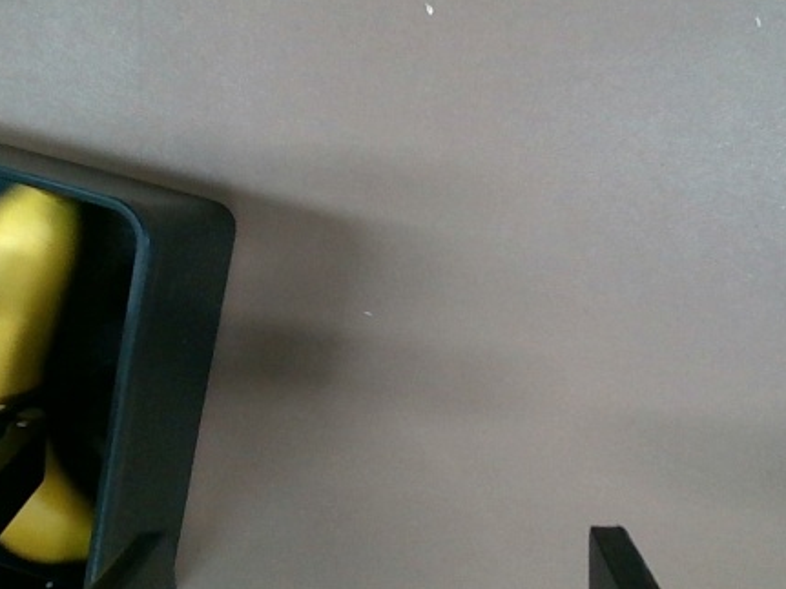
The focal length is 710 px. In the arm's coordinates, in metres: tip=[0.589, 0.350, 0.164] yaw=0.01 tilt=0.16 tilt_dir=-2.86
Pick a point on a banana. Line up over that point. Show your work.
Banana: pixel (6, 301)
Going straight down, the gripper lands at: (457, 358)
Error right in the image ~ -0.188 m
Error up in the image ~ 0.033 m
Image right, in the arm's axes = (cos(yaw), sin(yaw)) = (cos(0.01), sin(0.01)) = (1.000, 0.010)
Image up, in the arm's axes = (-sin(yaw), cos(yaw)) = (-0.010, 1.000)
Move = error right * image right + error up * image up = -0.188 * (1.000, 0.010) + 0.033 * (-0.010, 1.000) = (-0.188, 0.031) m
Target = tip + move = (0.589, 0.350) + (-0.188, 0.031) = (0.401, 0.381) m
Distance to move = sqrt((-0.188)**2 + 0.031**2) = 0.191 m
Lined up before moving (within 0.02 m)? 0.191 >= 0.02, so no
